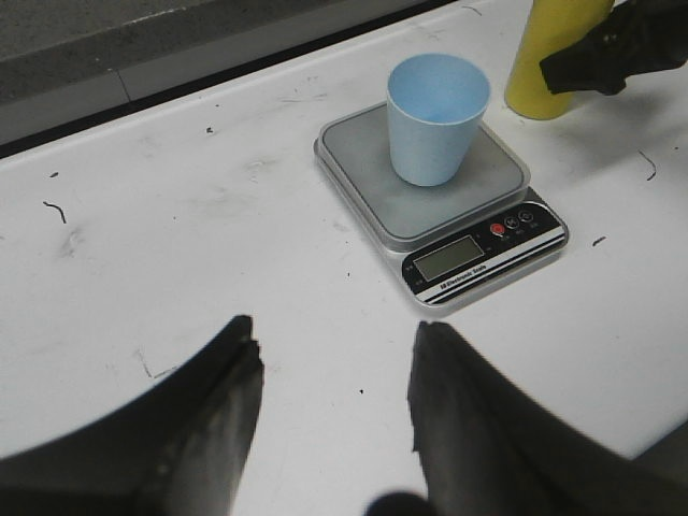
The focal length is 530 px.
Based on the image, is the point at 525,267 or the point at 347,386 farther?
the point at 525,267

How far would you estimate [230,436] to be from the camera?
0.095 meters

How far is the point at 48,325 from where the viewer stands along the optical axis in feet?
1.336

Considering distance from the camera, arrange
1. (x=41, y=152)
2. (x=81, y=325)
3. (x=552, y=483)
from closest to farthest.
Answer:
(x=552, y=483) → (x=81, y=325) → (x=41, y=152)

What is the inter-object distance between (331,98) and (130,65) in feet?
0.645

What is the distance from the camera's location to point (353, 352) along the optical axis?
393 mm

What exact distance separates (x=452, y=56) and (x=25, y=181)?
39.4 cm

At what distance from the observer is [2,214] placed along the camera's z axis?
0.468m

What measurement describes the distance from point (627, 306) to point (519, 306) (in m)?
0.083

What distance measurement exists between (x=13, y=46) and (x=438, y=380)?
19.33 inches

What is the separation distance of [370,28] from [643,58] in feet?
1.080

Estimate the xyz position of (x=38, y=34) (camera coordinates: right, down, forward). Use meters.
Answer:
(-0.263, -0.171, 0.456)

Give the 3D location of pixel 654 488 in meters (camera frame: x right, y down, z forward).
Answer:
(0.037, 0.031, 0.064)

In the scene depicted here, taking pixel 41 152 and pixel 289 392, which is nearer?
pixel 289 392

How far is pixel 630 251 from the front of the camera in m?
0.444

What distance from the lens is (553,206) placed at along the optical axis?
1.546 feet

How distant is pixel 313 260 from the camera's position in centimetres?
44.0

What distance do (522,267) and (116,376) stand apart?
1.036ft

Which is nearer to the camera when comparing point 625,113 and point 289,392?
point 289,392

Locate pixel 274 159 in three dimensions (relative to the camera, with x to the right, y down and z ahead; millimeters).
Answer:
(-67, -71, 506)

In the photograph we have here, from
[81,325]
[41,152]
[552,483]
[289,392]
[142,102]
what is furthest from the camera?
[142,102]

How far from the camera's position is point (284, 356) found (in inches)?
15.42

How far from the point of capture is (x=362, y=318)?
40.9 centimetres
